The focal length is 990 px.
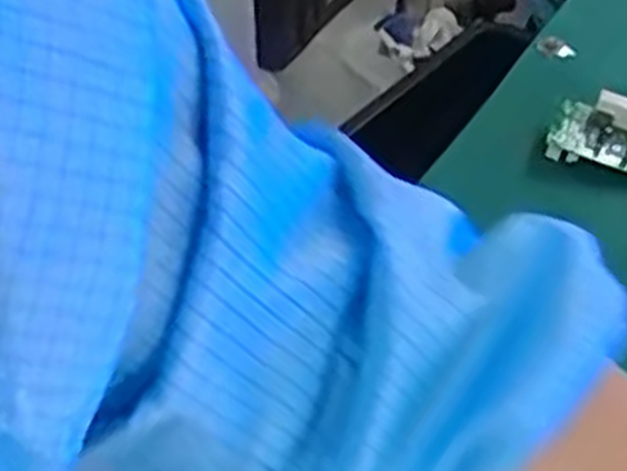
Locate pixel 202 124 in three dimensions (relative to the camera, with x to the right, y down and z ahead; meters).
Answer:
(-0.026, -0.026, 0.239)

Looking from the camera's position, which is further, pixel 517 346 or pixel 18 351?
pixel 517 346

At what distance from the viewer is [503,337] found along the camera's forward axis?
269mm

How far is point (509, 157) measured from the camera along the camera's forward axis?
0.655 m

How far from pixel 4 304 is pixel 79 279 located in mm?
14

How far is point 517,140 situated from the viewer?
2.165ft

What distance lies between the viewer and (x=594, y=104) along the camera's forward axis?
2.073ft

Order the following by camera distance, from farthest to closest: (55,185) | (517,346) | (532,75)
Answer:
1. (532,75)
2. (517,346)
3. (55,185)

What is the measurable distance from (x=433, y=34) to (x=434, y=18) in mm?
21

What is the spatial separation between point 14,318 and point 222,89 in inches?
3.02

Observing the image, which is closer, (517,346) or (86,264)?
(86,264)

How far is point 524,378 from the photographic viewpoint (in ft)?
0.860

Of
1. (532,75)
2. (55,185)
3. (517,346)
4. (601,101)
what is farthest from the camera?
(532,75)

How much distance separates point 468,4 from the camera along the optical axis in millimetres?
1177

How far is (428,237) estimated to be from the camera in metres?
0.286

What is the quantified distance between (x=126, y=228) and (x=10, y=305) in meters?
0.026

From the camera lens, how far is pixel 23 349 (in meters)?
0.201

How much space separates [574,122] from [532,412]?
0.393 m

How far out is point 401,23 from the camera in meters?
1.116

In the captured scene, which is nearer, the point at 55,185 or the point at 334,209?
the point at 55,185

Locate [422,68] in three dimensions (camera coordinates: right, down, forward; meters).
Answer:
(0.119, -0.182, 1.080)

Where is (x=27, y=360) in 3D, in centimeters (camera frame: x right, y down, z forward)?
(-5.6, 2.5, 20.2)

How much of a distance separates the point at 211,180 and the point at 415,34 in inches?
37.36
